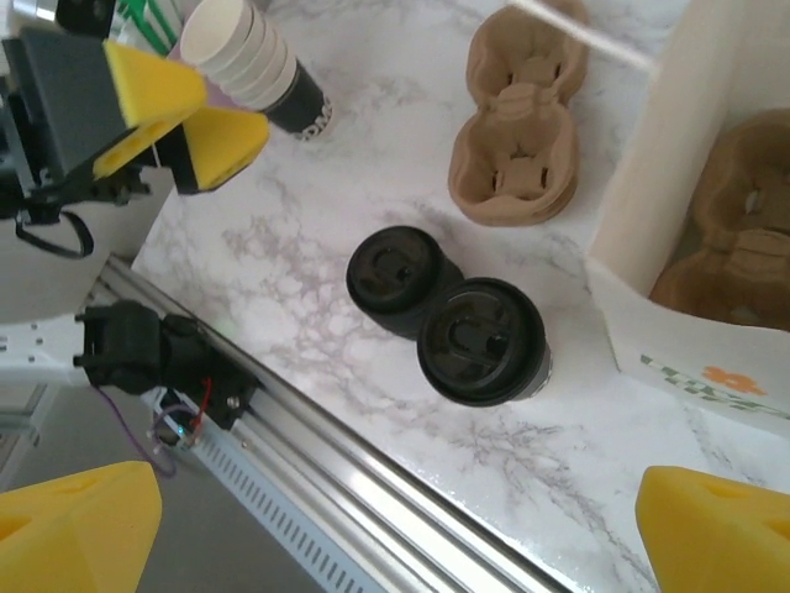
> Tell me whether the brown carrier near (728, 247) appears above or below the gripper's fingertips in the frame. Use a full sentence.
In the frame, the brown carrier near (728, 247) is above the gripper's fingertips.
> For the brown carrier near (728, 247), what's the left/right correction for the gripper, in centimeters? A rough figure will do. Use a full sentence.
To line the gripper up with the brown carrier near (728, 247), it needs to move 23 cm to the right.
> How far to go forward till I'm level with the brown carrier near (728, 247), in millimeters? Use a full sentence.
For the fingertips to be even with the brown carrier near (728, 247), the arm must advance 254 mm.
